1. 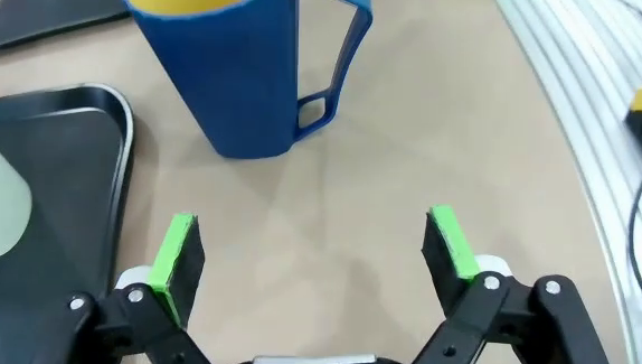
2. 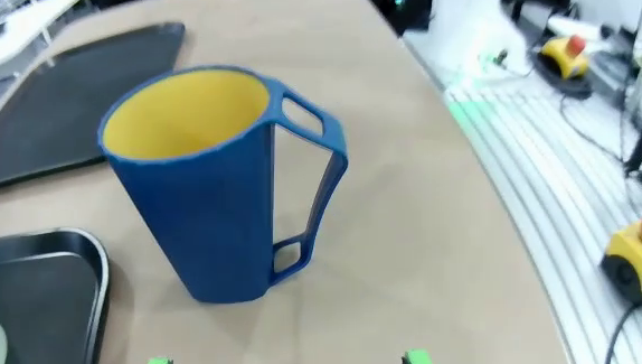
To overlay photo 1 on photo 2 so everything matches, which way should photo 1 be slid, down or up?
down
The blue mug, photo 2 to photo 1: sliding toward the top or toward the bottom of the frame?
toward the top
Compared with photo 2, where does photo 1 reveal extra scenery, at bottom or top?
bottom
